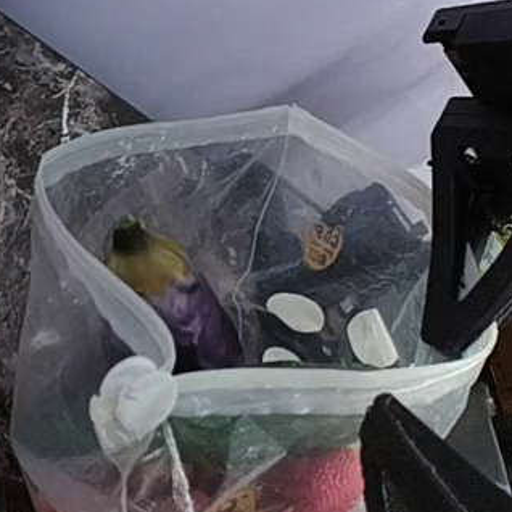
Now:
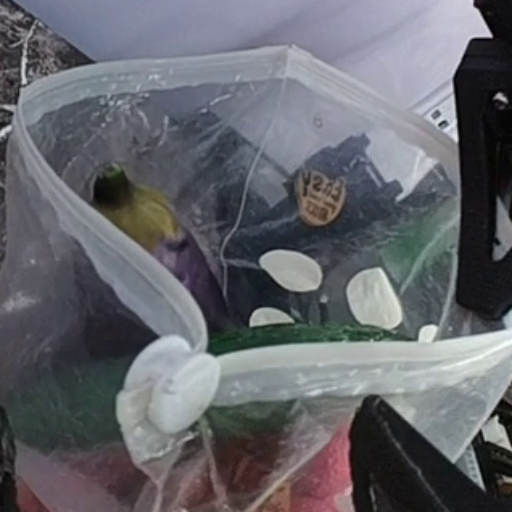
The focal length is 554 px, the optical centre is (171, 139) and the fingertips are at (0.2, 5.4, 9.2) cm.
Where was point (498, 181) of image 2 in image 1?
[469, 228]
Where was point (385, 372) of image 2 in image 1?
[328, 396]
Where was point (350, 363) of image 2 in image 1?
[294, 386]
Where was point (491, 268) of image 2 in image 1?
[453, 308]
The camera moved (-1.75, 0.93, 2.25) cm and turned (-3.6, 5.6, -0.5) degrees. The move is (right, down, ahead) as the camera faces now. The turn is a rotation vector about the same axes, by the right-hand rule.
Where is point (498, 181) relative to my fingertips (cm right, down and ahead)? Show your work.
Match in image 1: (469, 228)
Lens distortion: noticeable, but triangulation still works here
Corrected for the turn = (469, 228) rotated by (3.6, -5.6, 0.5) degrees = (400, 192)
Shift in x = 400 - 498 = -98 px
Pixels from centre = 400 - 171 = 229 px
Depth = (focal length * move right - pixels from centre * move ahead) / shift = (554 * (-1.75) - 229 * 2.25) / (-98) = (-969.5 - 515.25) / (-98) = -1484.75 / (-98) = 15.2 cm
Right of the camera ≈ 10.3 cm
Down from the camera ≈ 1.3 cm
From the fingertips = (right, down, depth) - fingertips = (10.3, 1.3, 15.2) - (0.2, 5.4, 9.2) = (10.1, -4.1, 6.0) cm
If I closed now, would that point be between the fingertips? no
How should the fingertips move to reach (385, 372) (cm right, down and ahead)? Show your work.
Match in image 1: (328, 396)
Lens distortion: noticeable, but triangulation still works here
Corrected for the turn = (328, 396) rotated by (3.6, -5.6, 0.5) degrees = (266, 351)
Shift in x = 266 - 385 = -119 px
Pixels from centre = 266 - 171 = 95 px
Depth = (focal length * move right - pixels from centre * move ahead) / shift = (554 * (-1.75) - 95 * 2.25) / (-119) = (-969.5 - 213.75) / (-119) = -1183.25 / (-119) = 9.9 cm
Right of the camera ≈ 4.3 cm
Down from the camera ≈ 4.7 cm
From the fingertips = (right, down, depth) - fingertips = (4.3, 4.7, 9.9) - (0.2, 5.4, 9.2) = (4.1, -0.7, 0.7) cm
If I closed now, would that point be between the fingertips? maybe
